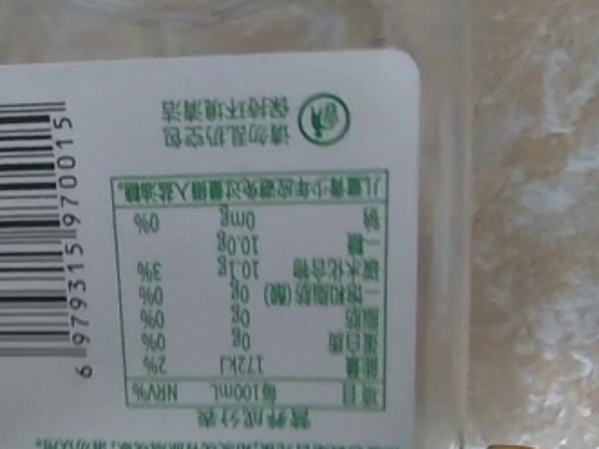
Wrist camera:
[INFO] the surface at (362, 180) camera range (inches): 2.9
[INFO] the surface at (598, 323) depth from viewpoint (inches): 4.6
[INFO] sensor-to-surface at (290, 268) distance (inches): 2.9
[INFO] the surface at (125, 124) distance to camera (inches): 2.8
